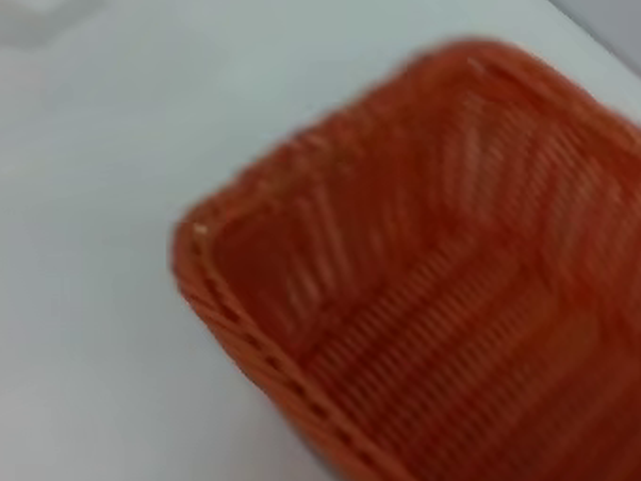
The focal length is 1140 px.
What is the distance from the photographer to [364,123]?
1.802 feet

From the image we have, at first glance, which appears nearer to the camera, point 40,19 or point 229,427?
point 229,427

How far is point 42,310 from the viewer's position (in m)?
0.563

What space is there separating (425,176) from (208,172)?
4.79 inches

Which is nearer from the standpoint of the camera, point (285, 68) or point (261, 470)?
point (261, 470)

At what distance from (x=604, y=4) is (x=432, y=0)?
0.112 metres

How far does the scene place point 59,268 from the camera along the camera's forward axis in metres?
0.580

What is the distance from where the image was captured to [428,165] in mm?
584

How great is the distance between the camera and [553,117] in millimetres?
553

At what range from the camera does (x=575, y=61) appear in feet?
2.285

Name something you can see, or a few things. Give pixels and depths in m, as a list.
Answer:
- orange basket [540,381]: 0.534 m

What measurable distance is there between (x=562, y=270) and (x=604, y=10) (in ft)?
0.683

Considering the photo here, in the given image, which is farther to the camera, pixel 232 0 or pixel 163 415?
pixel 232 0

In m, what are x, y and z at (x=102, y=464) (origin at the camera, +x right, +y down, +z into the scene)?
(-0.093, 0.096, 0.508)

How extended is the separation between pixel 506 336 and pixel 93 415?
19.4 centimetres

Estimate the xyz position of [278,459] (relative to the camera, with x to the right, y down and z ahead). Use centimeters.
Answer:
(-1.8, 9.6, 50.9)

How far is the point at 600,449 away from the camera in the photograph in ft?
1.672

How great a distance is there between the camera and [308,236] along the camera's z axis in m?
0.540
